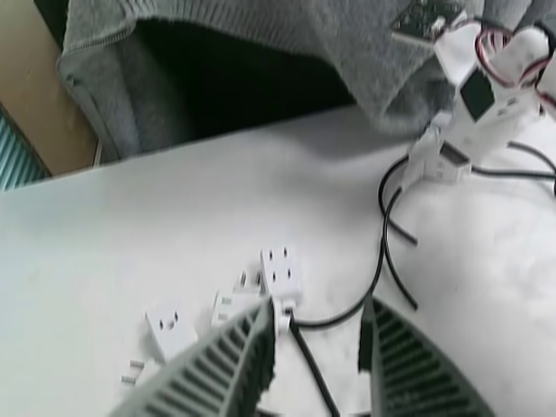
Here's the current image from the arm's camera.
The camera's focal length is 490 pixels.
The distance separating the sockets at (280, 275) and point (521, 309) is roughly 0.173 metres.
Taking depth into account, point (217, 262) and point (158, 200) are 0.104 metres apart.
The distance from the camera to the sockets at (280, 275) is 0.378 metres.
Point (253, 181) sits 0.467 metres from the camera.
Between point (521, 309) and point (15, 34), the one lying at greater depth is point (15, 34).
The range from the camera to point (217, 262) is 0.405 metres.
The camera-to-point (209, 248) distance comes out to 0.417 metres.
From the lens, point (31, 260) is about 0.440 metres away.
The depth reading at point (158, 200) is 0.470 metres.
